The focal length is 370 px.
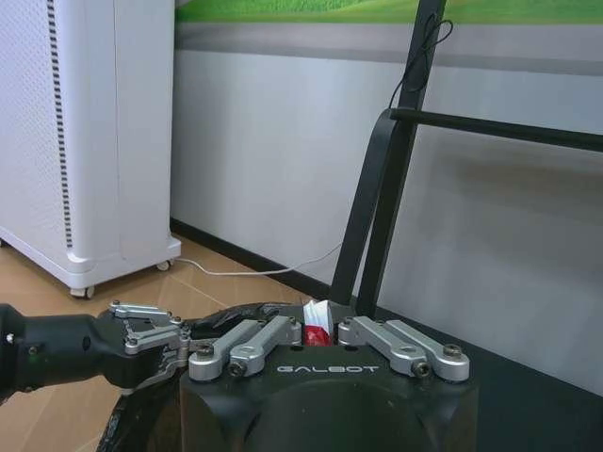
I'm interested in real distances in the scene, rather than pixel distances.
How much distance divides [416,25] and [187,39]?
0.85 m

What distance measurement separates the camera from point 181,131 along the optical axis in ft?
4.49

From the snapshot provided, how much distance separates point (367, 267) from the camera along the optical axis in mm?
876

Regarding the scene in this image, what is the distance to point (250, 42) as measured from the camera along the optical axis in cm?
111.2

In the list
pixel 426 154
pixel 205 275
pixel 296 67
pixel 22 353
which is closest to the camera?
pixel 22 353

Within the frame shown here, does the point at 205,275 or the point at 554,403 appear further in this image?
the point at 205,275

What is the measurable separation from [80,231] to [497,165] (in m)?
0.98

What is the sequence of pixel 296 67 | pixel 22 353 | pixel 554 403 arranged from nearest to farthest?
pixel 22 353, pixel 554 403, pixel 296 67

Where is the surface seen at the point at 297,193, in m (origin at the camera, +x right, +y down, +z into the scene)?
(0.001, -0.108, 1.128)

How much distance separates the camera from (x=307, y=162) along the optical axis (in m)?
1.08

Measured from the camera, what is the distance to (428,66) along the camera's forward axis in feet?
2.36

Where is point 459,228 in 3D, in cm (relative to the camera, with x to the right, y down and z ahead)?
(38.7, -0.1, 87.5)

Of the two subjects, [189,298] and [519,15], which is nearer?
[519,15]

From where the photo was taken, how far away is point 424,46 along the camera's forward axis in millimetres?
709

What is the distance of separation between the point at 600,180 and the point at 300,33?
0.79 meters

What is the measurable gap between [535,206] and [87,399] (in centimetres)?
98.4

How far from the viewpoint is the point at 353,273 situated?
0.71m

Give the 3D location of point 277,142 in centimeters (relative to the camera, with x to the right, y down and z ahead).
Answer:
(-6.0, -26.5, 113.2)

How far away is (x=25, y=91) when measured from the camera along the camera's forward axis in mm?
869

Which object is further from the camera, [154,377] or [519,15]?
[519,15]

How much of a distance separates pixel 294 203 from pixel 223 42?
1.852 feet

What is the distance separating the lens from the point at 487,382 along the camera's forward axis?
750 mm

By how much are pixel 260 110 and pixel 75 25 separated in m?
0.52
